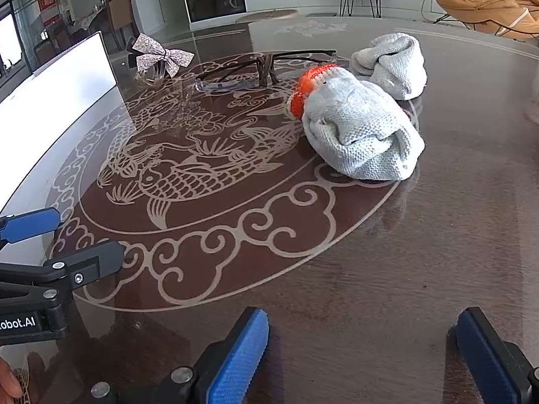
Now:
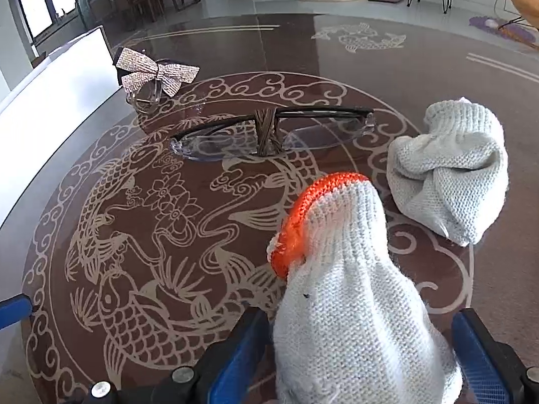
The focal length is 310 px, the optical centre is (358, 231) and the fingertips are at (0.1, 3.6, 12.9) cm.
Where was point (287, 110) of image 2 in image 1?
[280, 55]
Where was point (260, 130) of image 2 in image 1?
[262, 68]
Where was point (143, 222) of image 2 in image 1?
[175, 134]
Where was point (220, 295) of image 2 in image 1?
[251, 146]
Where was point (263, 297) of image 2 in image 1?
[283, 140]
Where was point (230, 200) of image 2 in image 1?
[245, 108]
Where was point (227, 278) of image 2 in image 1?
[254, 138]
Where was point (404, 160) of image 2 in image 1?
[360, 57]
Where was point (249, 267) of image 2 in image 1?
[269, 130]
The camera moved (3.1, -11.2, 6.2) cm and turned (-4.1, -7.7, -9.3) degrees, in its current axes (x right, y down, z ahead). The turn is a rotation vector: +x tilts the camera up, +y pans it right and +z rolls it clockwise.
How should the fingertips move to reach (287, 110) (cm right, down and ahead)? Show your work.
In image 1: (280, 55)
Lens distortion: too large to triangulate
Depth ~ 17.2 cm
Right of the camera ~ -4.3 cm
Down from the camera ~ -7.2 cm
Offset = (right, down, depth) - fingertips = (-4.3, -7.2, 17.2) - (0.1, 3.6, 12.9) = (-4.4, -10.8, 4.3) cm
Would closing now pinch that exact spot? no
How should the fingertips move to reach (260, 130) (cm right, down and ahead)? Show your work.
In image 1: (262, 68)
Lens distortion: too large to triangulate
Depth ~ 17.1 cm
Right of the camera ~ -5.9 cm
Down from the camera ~ -6.0 cm
Offset = (right, down, depth) - fingertips = (-5.9, -6.0, 17.1) - (0.1, 3.6, 12.9) = (-6.0, -9.6, 4.2) cm
Would closing now pinch that exact spot? no
